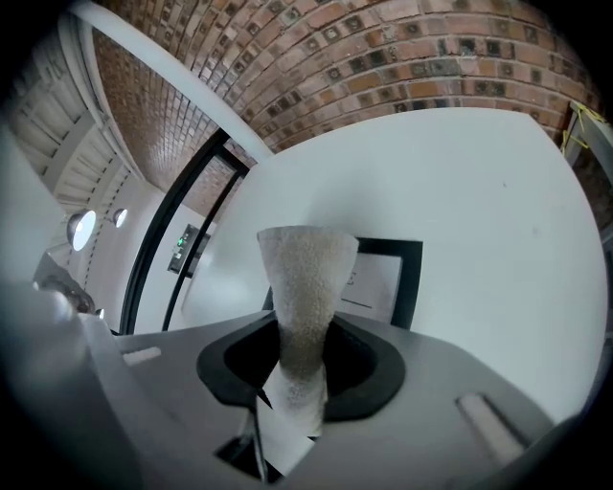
(1) Which is farther away in this picture, the point at (304,184) or the point at (276,241)?
Solution: point at (304,184)
(2) Roughly how far is the point at (237,182) from the point at (323,265) in the actual scene, in cm?
Solution: 87.0
(3) Using depth, how far is the cloth located at (305,274) from the point at (383,144), in cm?
Solution: 25.1
(4) Depth-wise, the point at (383,144) or the cloth located at (305,274): which comes first?
Solution: cloth located at (305,274)
(5) Calculate the distance from the point at (276,241) to the point at (242,212). (Unit: cm)
Solution: 34.1
